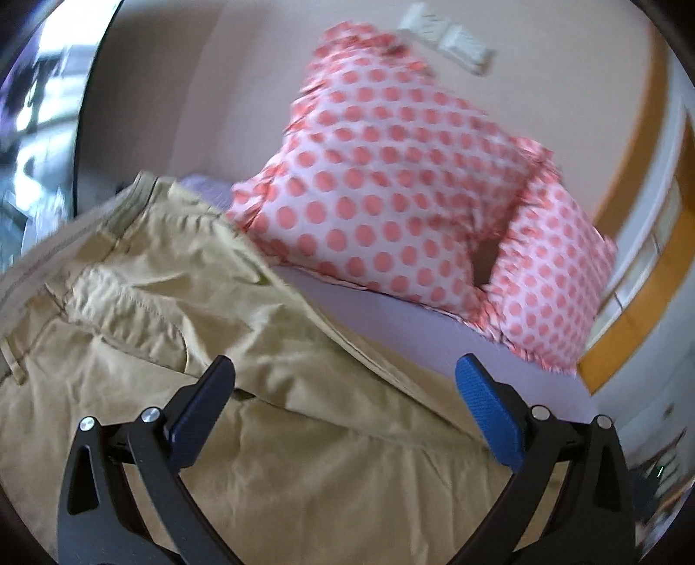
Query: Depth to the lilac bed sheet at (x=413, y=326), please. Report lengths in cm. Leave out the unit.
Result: 36.9
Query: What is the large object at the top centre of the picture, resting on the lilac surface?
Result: A polka-dot pillow
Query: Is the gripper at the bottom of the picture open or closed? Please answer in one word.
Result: Open
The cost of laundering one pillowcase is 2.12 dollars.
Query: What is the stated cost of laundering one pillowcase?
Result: 2.12 dollars
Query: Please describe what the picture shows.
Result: The picture shows a robot gripper in front of a bed with a lilac sheet, two white pillows with pink polka dots and ruffled edges, and a beige garment spread out in the foreground.
